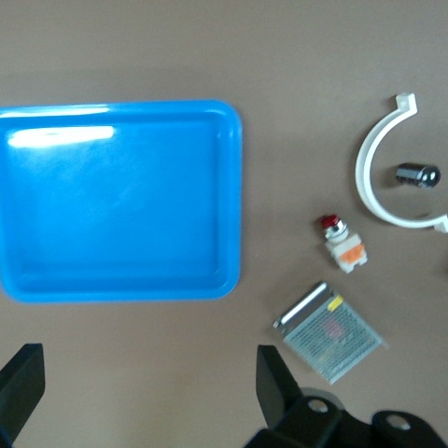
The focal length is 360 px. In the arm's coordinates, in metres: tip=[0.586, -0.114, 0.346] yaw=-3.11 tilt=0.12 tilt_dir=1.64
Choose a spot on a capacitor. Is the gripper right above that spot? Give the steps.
Capacitor: at (424, 176)
Going straight down, the gripper lands at: (164, 219)
Offset right in the image ≈ 0.328 m
Offset up in the image ≈ 0.056 m
Image right, in the arm's axes = (cos(yaw), sin(yaw)) = (cos(-3.11), sin(-3.11)) = (-1.000, -0.032)
Image up, in the arm's axes = (-sin(yaw), cos(yaw)) = (0.032, -1.000)
Move = offset right * image right + offset up * image up = 0.328 * (-1.000, -0.032) + 0.056 * (0.032, -1.000) = (-0.326, -0.066) m
Goal = tip + move = (0.586, -0.114) + (-0.326, -0.066) = (0.260, -0.180) m
Length of the move = sqrt((-0.326)^2 + (-0.066)^2) = 0.333 m
Lined up (within 0.02 m)? 0.333 >= 0.02, so no
